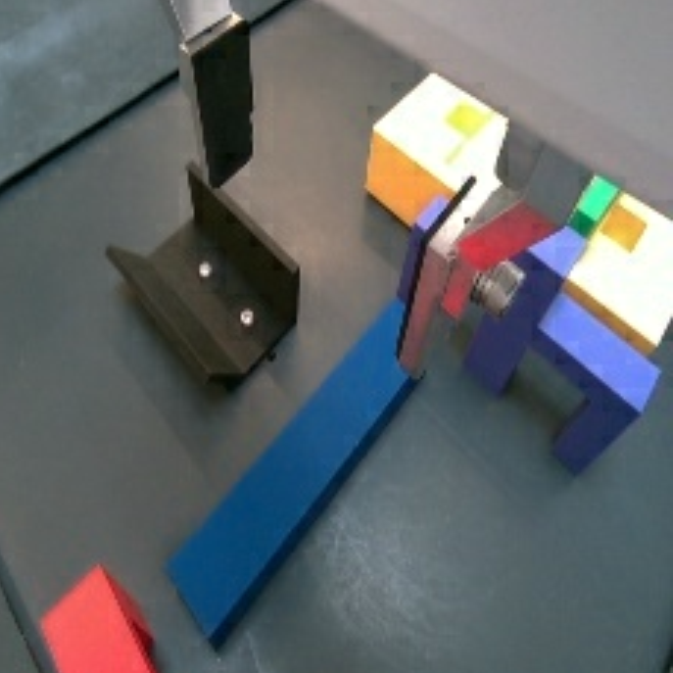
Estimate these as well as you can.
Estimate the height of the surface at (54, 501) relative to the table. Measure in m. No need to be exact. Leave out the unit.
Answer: 0.00
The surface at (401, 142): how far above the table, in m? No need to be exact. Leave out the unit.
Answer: 0.05
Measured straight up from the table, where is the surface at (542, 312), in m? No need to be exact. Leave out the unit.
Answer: 0.08
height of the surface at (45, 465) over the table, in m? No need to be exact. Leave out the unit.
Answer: 0.00
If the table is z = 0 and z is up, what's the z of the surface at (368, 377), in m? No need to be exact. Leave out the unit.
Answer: 0.04
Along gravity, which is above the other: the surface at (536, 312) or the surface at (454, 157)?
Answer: surface at (536, 312)
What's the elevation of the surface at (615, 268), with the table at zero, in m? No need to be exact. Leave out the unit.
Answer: 0.05
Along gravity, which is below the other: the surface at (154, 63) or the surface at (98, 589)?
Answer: surface at (154, 63)
